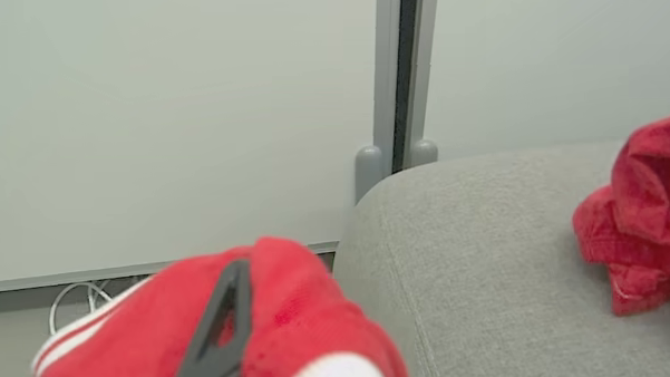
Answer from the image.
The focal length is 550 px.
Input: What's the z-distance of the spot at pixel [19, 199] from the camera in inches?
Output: Approximately 29.5 inches
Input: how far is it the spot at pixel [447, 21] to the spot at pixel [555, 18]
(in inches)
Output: Approximately 5.6 inches
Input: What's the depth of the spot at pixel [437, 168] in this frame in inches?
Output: Approximately 20.9 inches
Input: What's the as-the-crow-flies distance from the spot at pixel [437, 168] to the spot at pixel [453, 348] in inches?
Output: Approximately 9.1 inches
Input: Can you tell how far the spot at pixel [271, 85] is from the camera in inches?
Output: Approximately 29.1 inches
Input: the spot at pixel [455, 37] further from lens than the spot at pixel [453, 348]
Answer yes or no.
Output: Yes
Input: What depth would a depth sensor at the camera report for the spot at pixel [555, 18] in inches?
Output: Approximately 30.0 inches
